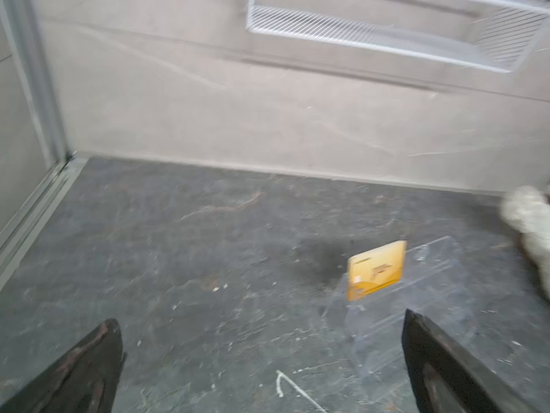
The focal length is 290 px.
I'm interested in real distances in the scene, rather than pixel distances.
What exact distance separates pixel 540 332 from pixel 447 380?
1.827ft

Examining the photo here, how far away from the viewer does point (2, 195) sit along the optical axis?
452 mm

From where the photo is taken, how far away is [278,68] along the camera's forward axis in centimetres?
52.5

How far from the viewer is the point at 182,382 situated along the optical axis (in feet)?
1.100

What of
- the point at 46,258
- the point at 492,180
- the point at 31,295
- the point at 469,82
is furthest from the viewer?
the point at 492,180

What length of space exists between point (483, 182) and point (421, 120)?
27.9 cm

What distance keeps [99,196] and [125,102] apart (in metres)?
0.180

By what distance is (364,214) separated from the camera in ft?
1.967

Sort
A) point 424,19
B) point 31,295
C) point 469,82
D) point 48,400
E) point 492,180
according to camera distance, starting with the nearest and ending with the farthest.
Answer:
point 48,400 → point 31,295 → point 424,19 → point 469,82 → point 492,180

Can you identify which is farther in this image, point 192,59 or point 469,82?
point 469,82

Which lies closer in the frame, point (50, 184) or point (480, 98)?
point (50, 184)

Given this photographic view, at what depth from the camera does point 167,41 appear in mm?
477

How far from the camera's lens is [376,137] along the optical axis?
0.641m

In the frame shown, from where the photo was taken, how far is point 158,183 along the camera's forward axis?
21.51 inches

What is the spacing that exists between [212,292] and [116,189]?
0.869ft

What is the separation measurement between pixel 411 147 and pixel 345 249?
1.031ft

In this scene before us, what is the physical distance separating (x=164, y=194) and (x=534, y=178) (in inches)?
36.15

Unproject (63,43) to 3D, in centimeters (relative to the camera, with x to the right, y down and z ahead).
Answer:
(-36.5, -26.3, 46.1)

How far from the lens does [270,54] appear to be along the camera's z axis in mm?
508

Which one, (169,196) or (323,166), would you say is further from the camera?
(323,166)

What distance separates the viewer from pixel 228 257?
18.17 inches

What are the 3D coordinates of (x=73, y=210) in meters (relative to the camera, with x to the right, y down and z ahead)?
(-0.333, 0.005, 0.465)

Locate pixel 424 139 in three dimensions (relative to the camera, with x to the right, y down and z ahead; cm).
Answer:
(34.0, -14.6, 65.7)
